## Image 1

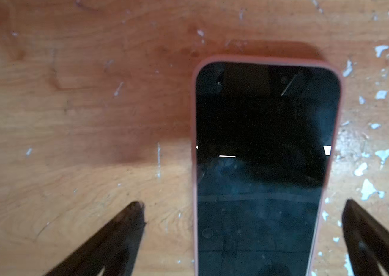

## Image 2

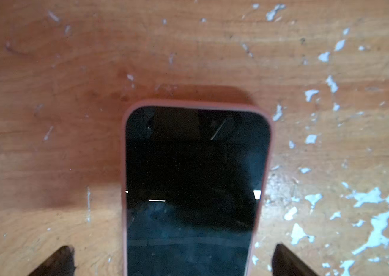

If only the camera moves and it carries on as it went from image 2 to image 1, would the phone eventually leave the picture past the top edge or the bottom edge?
The top edge

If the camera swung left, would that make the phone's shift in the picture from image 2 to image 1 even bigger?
Yes

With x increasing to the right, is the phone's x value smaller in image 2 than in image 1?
Yes

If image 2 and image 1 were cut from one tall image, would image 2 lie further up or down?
Up

